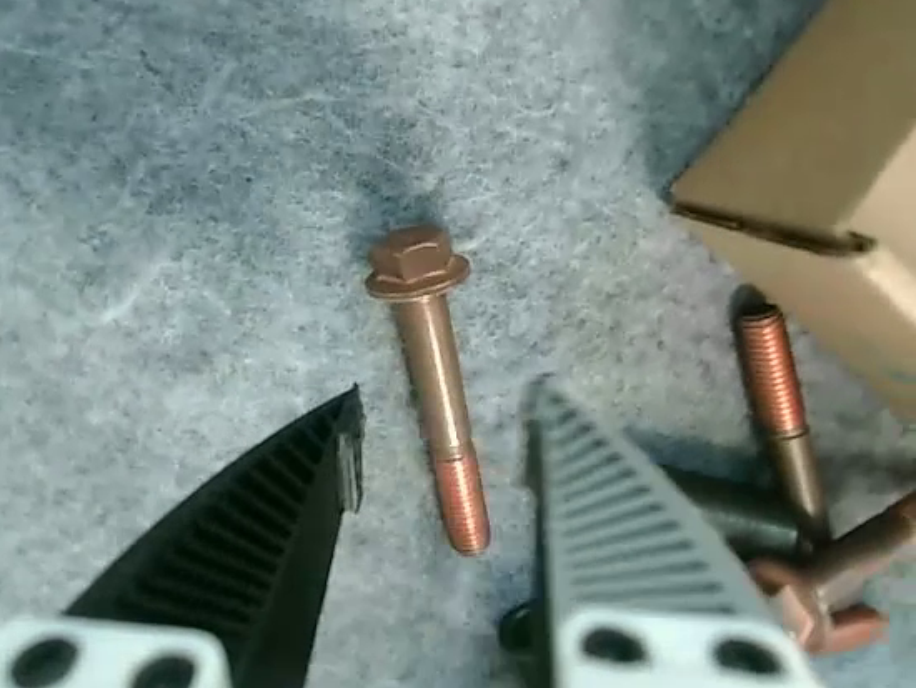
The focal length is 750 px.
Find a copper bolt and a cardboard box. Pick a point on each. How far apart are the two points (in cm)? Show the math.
Copper bolt: at (770, 372), depth ≈ 16.6 cm
Cardboard box: at (800, 195), depth ≈ 12.1 cm
Difference across the image ≈ 3.7 cm
Depth difference = 16.6 − 12.1 = 4.5 cm
Distance = √(difference across the image² + depth difference²) = √(3.7² + 4.5²) = 5.8 cm
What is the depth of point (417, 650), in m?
0.177
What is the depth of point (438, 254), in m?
0.143
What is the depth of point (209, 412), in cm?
15.5
